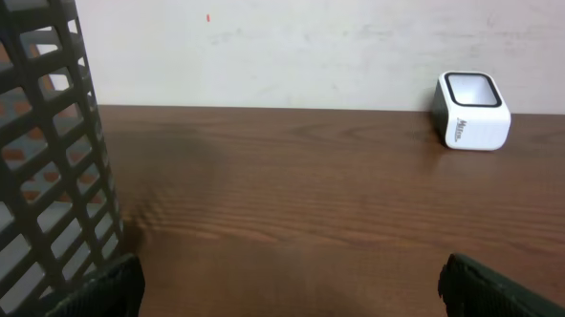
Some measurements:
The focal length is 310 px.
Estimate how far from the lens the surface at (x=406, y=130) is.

about 518 millimeters

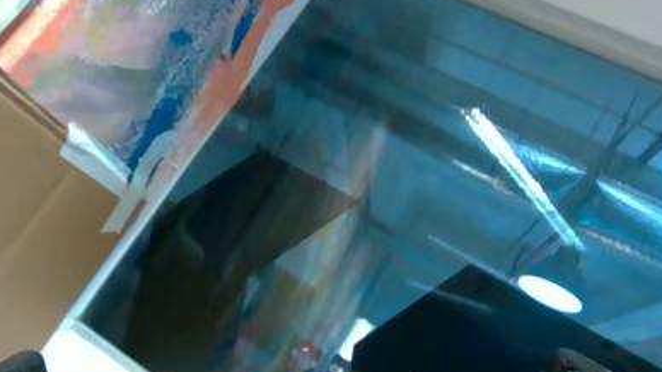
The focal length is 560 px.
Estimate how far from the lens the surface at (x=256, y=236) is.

about 950 millimeters

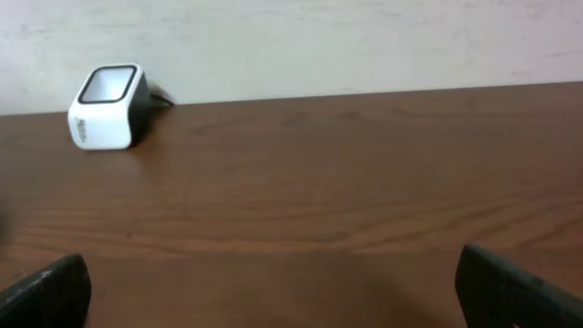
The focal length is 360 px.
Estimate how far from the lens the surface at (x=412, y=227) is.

about 335 millimeters

